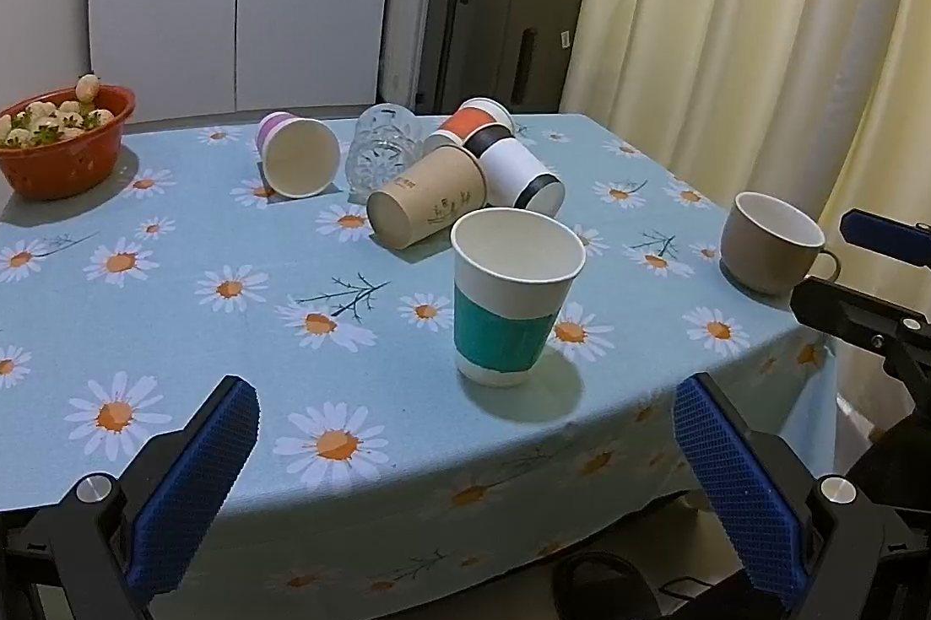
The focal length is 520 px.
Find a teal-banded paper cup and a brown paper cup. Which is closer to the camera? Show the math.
Teal-banded paper cup: pixel (516, 260), depth: about 31.7 cm
Brown paper cup: pixel (422, 202), depth: about 40.3 cm
Comparison: 31.7 < 40.3
Closer to the camera: teal-banded paper cup
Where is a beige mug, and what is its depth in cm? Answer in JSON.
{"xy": [769, 240], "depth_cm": 40.5}
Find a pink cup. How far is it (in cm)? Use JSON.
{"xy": [300, 149], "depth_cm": 45.3}
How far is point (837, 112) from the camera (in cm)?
76.3
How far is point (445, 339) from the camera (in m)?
0.34
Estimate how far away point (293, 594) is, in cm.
27.0
